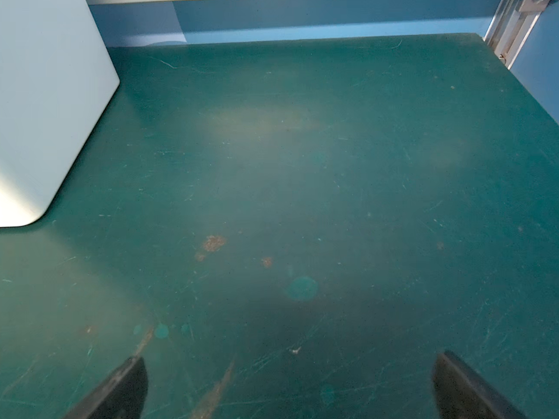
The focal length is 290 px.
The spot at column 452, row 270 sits 19.0 cm from the camera.
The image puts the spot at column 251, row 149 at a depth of 26.8 cm.
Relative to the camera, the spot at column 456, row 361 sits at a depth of 8.4 cm.
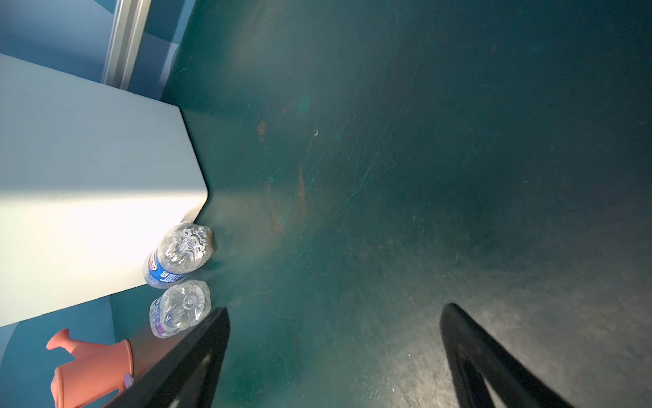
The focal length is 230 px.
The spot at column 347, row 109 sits 19.9 cm from the camera.
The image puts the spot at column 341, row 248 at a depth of 20.1 cm.
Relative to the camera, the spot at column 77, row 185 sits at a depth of 23.6 cm.
